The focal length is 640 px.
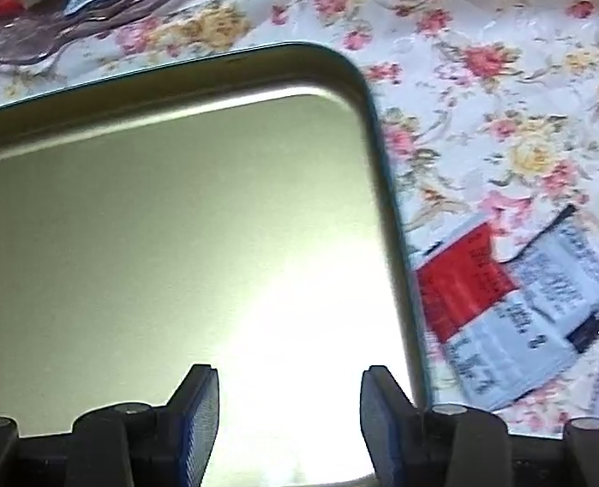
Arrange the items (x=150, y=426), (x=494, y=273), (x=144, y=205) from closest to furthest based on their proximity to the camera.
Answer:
(x=150, y=426) < (x=494, y=273) < (x=144, y=205)

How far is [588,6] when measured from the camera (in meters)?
0.31

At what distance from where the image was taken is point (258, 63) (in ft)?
0.99

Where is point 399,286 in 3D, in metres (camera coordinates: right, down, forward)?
(0.043, 0.018, 0.271)

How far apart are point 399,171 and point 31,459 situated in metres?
0.24

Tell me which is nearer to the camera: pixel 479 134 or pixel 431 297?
pixel 431 297

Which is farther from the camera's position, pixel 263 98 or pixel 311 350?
pixel 263 98

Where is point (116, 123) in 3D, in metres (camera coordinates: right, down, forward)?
(-0.096, -0.063, 0.324)

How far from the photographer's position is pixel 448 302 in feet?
0.84

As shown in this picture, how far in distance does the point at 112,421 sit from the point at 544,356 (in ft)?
0.62

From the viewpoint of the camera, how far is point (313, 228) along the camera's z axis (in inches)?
11.41

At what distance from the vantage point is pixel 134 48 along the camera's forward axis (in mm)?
326

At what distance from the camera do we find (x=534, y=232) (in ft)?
0.91

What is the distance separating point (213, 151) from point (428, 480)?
240 millimetres

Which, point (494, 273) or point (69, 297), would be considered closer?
point (494, 273)

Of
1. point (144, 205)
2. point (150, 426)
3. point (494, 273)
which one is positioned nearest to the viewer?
point (150, 426)

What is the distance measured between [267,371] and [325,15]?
188mm

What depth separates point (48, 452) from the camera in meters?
0.09

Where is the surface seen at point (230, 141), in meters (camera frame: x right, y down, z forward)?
(-0.034, -0.050, 0.312)

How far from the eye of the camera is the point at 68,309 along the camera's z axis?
0.29 m

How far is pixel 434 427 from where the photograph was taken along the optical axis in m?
0.10

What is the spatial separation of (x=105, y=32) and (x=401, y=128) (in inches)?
6.69

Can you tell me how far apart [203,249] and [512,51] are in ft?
0.62
